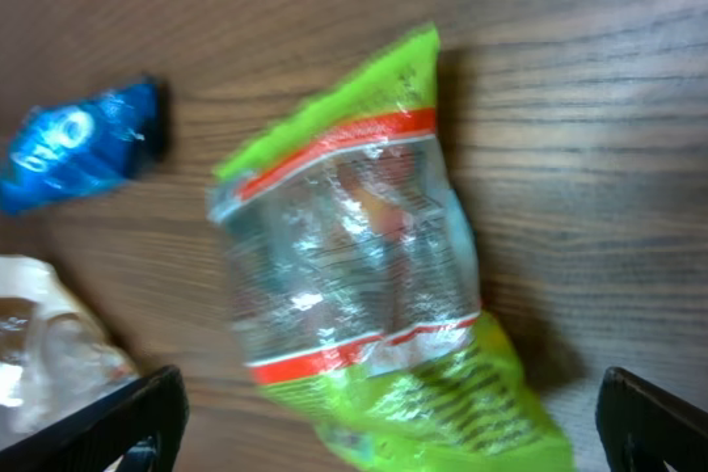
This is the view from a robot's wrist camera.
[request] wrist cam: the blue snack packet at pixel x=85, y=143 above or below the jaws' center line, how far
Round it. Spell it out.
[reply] up: two centimetres
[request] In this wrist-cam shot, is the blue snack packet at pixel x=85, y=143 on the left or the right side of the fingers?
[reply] left
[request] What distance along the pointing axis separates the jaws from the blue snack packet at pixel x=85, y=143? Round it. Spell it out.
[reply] sixteen centimetres
